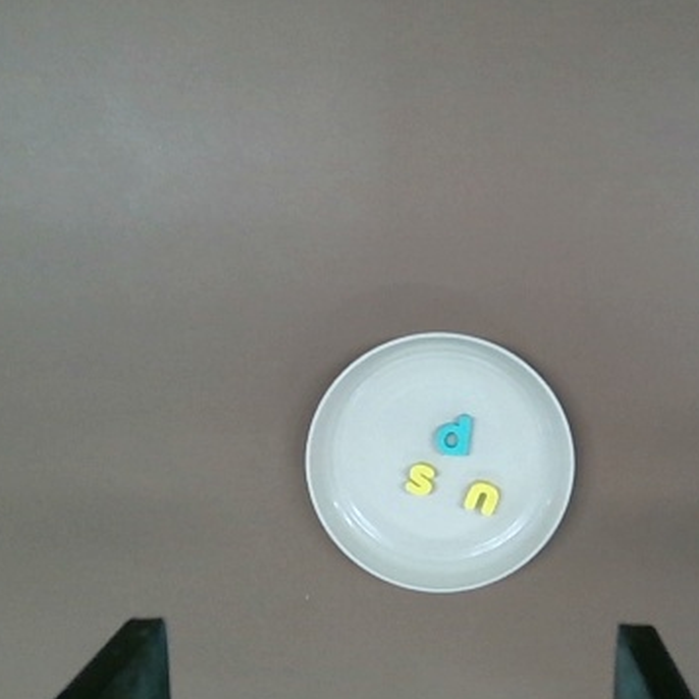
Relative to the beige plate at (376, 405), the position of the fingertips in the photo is lower.
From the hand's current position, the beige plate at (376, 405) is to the left.
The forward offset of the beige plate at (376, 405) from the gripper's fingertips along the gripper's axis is 410 mm.
